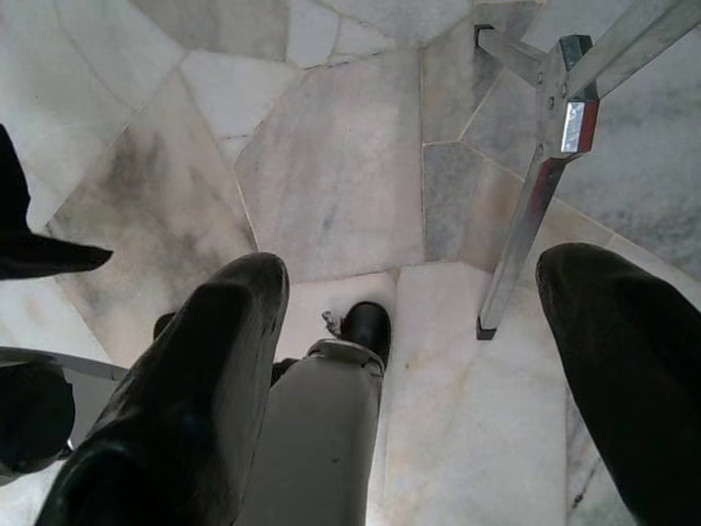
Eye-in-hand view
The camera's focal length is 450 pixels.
Give the range difference of the surface at (x=508, y=419) relative to the rack located at (x=526, y=230).
about 0.199 m
So how far away from us is the surface at (x=263, y=275) in this picture?
about 0.089 m
Say the depth of the surface at (x=273, y=59).
about 0.669 m
Is the surface at (x=608, y=41) less than 0.4 m out from the lens? True or false?
true
How far away from the viewer does the surface at (x=379, y=41) sit?
about 0.648 m
distance the rack located at (x=526, y=230) and the surface at (x=273, y=59)
about 0.467 m
Please compare the surface at (x=671, y=311) and the surface at (x=95, y=207) and say which is nearer to the camera.
the surface at (x=671, y=311)
